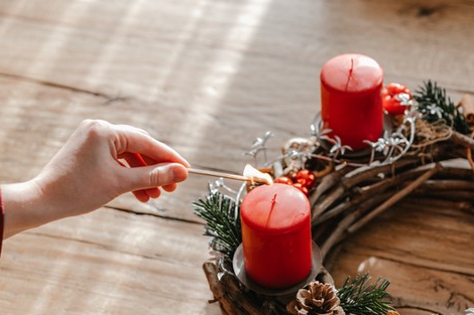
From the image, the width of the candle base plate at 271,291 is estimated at seven centimetres.
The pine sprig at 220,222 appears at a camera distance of one hundred sixteen centimetres.
